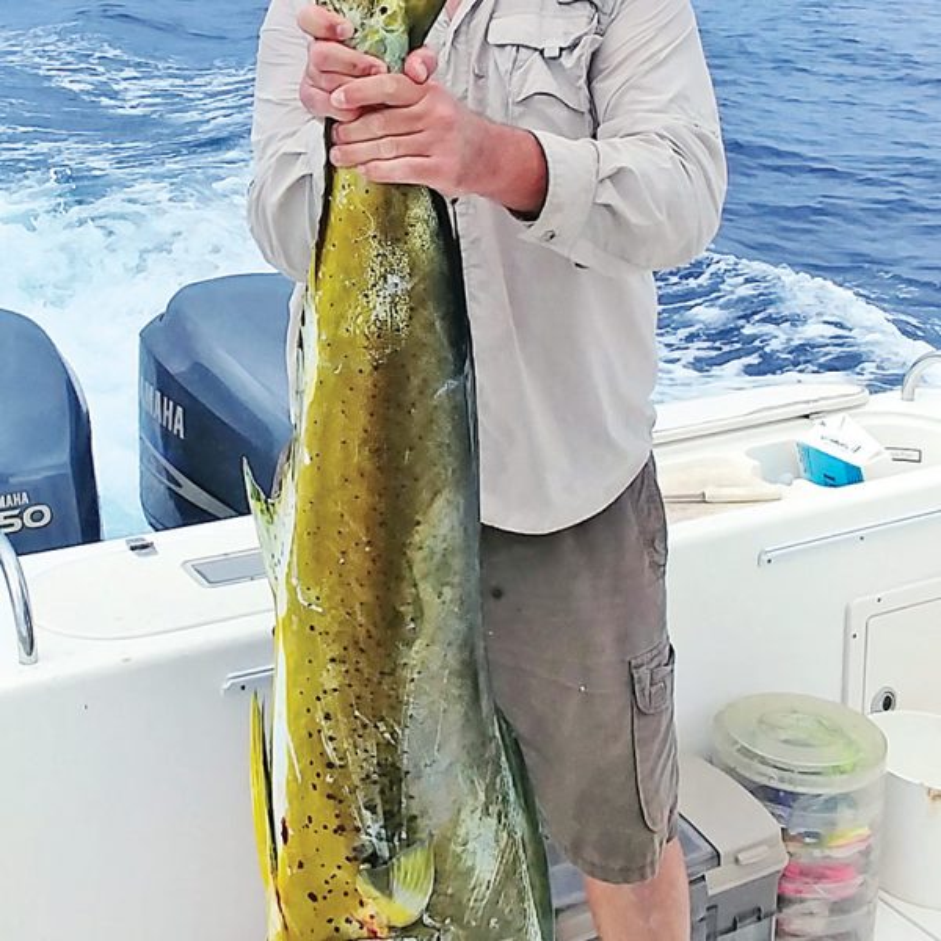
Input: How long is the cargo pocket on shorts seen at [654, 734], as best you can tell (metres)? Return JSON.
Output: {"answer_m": 0.23}
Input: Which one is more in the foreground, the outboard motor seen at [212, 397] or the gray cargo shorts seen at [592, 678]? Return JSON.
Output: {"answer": "gray cargo shorts"}
